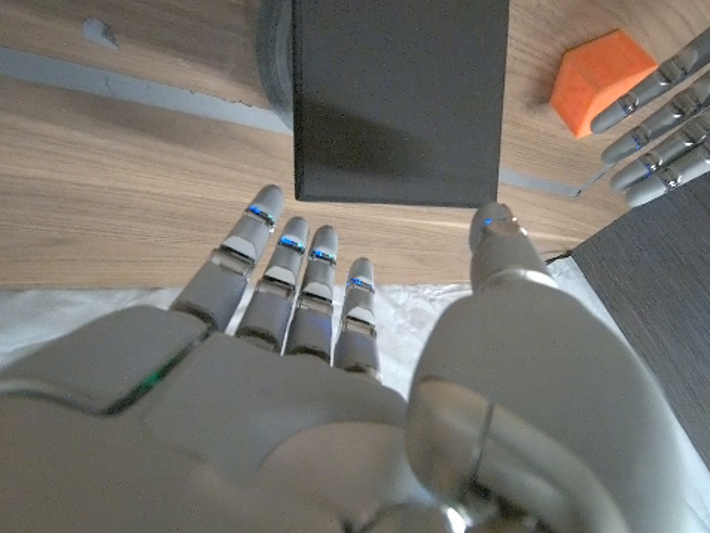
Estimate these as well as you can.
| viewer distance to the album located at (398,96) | 16 cm. |
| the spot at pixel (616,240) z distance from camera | 166 cm. |
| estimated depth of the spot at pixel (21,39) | 20 cm. |
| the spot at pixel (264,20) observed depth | 18 cm. |
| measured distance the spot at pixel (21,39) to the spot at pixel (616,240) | 212 cm. |
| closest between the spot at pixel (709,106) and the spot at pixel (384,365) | The spot at pixel (709,106). |
